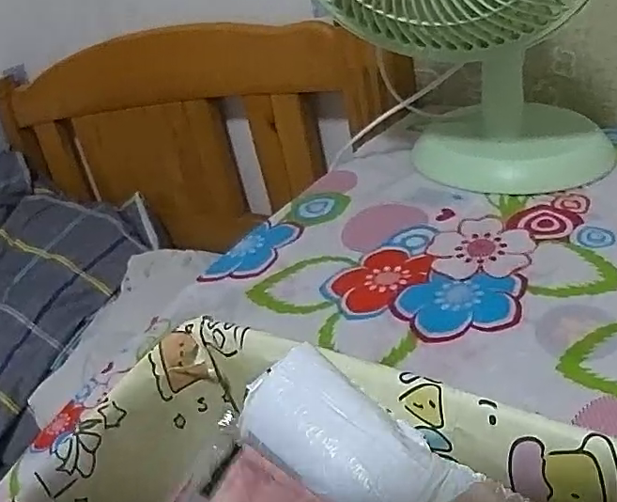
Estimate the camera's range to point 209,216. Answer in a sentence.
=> It's about 35.8 inches away.
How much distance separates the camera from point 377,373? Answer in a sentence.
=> The camera is 5.8 inches from point 377,373.
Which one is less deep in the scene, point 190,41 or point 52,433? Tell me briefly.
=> Point 52,433, by the look of it.
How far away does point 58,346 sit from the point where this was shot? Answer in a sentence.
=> I'd say 30.0 inches.
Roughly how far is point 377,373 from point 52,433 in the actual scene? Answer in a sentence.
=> The distance is about 9.8 inches.
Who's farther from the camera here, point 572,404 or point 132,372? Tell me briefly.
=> point 572,404
